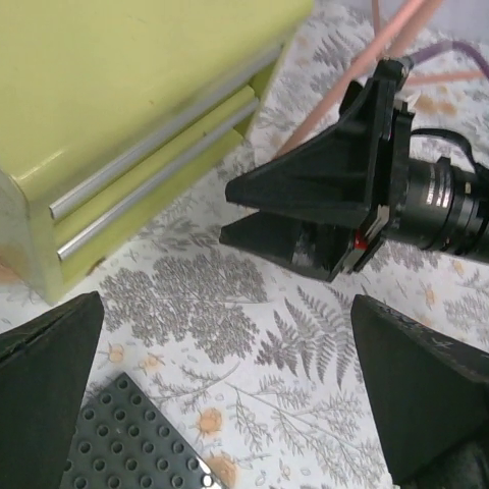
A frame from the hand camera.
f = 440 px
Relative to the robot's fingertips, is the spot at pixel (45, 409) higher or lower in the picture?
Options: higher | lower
lower
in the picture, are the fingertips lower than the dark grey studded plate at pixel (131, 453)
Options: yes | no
no
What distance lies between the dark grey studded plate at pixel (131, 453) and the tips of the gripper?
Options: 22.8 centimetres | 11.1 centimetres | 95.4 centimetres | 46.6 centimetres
22.8 centimetres
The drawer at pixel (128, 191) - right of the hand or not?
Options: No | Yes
No
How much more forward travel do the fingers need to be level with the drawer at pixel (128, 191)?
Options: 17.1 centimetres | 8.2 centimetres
17.1 centimetres
